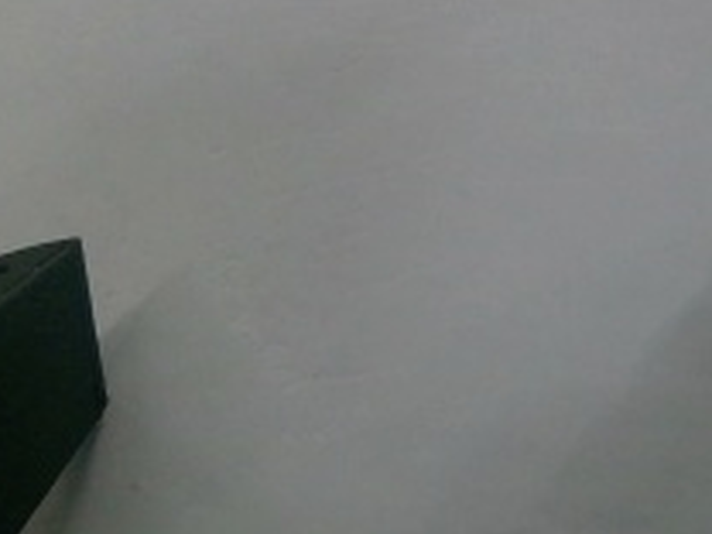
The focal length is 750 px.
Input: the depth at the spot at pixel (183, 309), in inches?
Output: ~4.1 in
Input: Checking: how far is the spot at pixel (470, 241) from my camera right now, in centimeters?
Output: ~10.8 cm
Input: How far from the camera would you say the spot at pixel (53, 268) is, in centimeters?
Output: ~8.0 cm
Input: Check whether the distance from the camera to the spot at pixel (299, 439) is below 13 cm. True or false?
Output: true
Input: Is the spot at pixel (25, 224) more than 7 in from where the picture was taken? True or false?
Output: false
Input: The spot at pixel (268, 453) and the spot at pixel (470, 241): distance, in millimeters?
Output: ~41 mm
